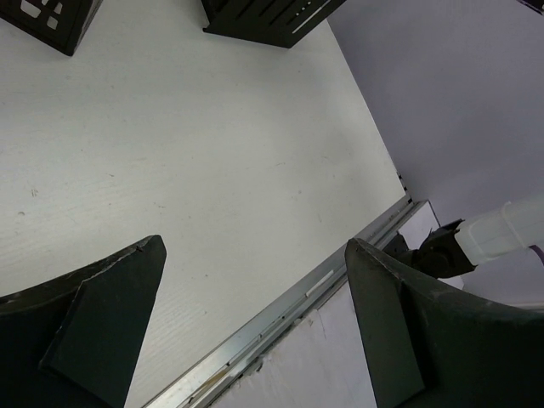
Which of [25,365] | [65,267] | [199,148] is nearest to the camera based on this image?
[25,365]

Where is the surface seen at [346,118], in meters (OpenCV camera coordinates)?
(0.158, -0.174, 0.653)

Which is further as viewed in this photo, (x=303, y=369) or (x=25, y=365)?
(x=303, y=369)

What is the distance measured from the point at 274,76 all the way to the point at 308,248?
0.281m

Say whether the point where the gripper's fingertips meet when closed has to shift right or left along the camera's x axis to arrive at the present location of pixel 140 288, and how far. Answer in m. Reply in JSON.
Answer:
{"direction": "left", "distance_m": 0.042}

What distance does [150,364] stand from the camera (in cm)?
29.8

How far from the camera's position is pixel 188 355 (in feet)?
1.059

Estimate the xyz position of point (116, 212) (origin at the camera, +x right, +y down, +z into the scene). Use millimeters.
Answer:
(-142, 5, 315)

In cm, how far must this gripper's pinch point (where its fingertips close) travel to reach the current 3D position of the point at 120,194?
22.2

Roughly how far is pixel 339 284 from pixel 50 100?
0.423 meters

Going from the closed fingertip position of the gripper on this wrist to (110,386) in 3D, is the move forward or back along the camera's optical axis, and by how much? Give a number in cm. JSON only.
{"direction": "back", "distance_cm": 4.7}

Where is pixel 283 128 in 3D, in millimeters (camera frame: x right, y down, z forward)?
(28, -121, 515)

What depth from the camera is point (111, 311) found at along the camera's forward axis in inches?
4.02

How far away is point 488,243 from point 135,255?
47.9 centimetres

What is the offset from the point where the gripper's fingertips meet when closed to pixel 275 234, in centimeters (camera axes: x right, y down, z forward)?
(1.9, 1.9, 29.5)

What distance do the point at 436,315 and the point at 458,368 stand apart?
11 millimetres

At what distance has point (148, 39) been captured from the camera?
39.5 cm

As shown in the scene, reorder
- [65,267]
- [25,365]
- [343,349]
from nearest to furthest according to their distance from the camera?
[25,365] < [65,267] < [343,349]

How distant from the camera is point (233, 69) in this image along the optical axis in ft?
1.566

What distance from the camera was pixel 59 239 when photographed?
27.8 cm

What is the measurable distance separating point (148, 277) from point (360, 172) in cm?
55.6

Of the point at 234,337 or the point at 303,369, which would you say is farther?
the point at 303,369

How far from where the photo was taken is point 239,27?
476 mm

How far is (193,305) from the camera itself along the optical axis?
0.340m

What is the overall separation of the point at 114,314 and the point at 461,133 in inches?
30.16

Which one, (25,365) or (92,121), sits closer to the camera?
(25,365)

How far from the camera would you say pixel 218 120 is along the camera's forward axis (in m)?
0.433
